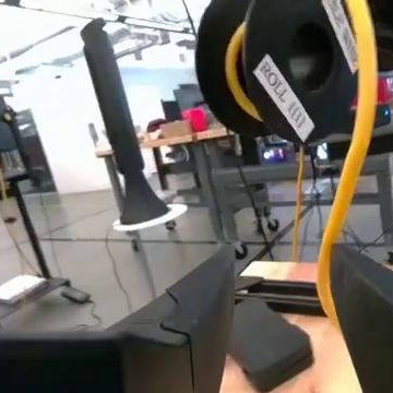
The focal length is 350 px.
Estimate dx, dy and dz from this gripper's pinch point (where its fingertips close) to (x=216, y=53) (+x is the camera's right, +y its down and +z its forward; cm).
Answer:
(-2.0, -7.7, 3.5)

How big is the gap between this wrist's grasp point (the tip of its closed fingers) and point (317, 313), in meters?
0.490

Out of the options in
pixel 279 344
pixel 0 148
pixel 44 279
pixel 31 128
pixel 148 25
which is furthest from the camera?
pixel 31 128

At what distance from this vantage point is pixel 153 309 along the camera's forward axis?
67mm

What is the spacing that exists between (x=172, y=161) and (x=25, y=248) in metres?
1.506

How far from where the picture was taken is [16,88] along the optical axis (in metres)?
5.703

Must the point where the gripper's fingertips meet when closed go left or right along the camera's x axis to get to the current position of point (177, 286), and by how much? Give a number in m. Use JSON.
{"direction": "left", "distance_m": 0.032}

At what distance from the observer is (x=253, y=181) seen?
7.961ft

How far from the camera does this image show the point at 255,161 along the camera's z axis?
9.503ft

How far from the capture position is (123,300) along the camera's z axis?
2.519 m

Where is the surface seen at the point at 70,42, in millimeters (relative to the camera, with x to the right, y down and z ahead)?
(-1874, -2326, 5740)

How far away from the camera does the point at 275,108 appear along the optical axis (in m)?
0.132

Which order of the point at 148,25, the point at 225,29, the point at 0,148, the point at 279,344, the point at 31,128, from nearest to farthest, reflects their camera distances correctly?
the point at 225,29
the point at 279,344
the point at 0,148
the point at 148,25
the point at 31,128

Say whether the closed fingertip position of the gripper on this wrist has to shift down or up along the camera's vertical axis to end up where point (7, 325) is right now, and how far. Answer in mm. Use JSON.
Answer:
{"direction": "down", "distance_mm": 841}

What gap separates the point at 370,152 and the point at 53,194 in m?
5.966

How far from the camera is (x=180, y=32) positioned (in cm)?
540.7

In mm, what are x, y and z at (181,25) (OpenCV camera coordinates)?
(-199, -2527, 5343)

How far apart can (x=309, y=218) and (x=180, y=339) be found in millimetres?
3228

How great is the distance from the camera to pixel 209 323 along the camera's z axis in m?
0.068

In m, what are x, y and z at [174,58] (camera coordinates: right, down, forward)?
(-0.317, -2.089, 5.491)

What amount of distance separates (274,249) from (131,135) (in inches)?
56.72

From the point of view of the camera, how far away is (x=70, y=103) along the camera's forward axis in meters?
5.844

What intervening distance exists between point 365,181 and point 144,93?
400.9cm

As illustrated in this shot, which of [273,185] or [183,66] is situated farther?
[183,66]

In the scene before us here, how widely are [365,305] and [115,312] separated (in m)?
2.469

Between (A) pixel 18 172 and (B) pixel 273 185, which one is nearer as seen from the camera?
(A) pixel 18 172
